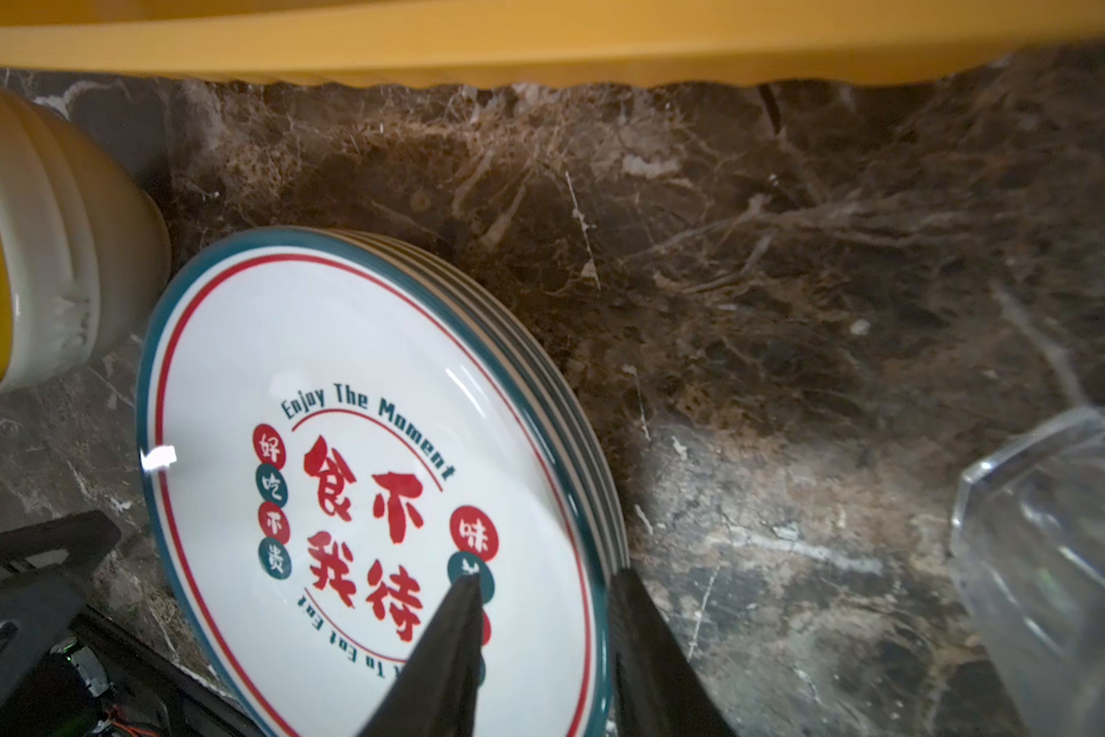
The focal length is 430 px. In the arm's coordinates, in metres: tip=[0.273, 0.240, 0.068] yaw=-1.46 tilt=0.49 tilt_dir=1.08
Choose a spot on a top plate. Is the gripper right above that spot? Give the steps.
Top plate: pixel (361, 476)
Spot straight below the gripper: (566, 553)
Gap right in the image: about -0.082 m
Gap up in the image: about -0.003 m
Image right, in the arm's axes = (cos(yaw), sin(yaw)) = (cos(-1.46), sin(-1.46)) = (0.111, -0.994)
Image up, in the arm's axes = (-sin(yaw), cos(yaw)) = (0.994, 0.111)
Move = gap right * image right + gap up * image up = -0.082 * (0.111, -0.994) + (-0.003) * (0.994, 0.111) = (-0.012, 0.081) m
Target = tip + move = (0.273, 0.240) + (-0.012, 0.081) = (0.261, 0.321) m
Distance to move = sqrt((-0.012)^2 + 0.081^2) = 0.082 m
Lined up (within 0.02 m)? 0.082 >= 0.02, so no
